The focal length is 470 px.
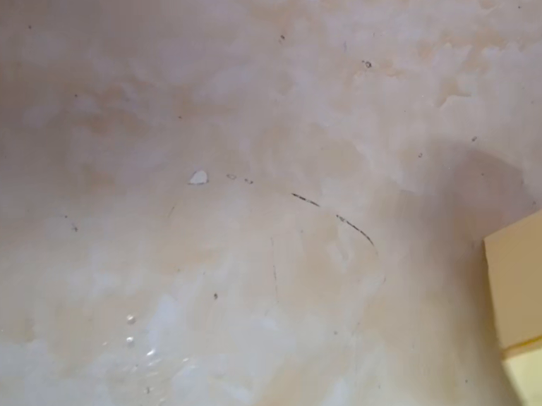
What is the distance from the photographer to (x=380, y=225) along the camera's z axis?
0.751 feet

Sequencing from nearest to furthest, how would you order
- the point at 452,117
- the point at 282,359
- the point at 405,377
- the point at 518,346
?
the point at 518,346 < the point at 282,359 < the point at 405,377 < the point at 452,117

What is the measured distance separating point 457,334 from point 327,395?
8.0 cm

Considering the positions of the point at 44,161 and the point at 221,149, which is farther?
the point at 221,149

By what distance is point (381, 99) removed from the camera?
0.235 metres

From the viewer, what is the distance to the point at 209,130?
0.666 feet

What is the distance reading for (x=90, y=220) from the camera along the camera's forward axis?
18.6cm

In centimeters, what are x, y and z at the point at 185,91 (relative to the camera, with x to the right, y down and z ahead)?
(-3.2, -4.2, 20.1)

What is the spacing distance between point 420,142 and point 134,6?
14.5 cm

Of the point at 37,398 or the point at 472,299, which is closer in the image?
the point at 37,398

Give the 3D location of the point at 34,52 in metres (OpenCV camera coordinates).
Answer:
(-0.081, -0.050, 0.183)

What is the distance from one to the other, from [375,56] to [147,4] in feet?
0.353

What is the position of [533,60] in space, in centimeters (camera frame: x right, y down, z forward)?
(16.8, -8.5, 27.8)

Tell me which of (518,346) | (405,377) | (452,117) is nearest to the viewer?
(518,346)

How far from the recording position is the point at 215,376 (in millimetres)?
197

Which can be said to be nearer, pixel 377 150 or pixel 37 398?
pixel 37 398

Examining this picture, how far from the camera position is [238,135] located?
0.207 meters

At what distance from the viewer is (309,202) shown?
8.52 inches

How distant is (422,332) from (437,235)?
0.154 ft

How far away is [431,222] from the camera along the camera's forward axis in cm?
24.0

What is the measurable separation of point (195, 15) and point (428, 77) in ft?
0.404

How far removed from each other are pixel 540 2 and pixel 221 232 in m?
0.252

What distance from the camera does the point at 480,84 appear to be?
25.9 centimetres
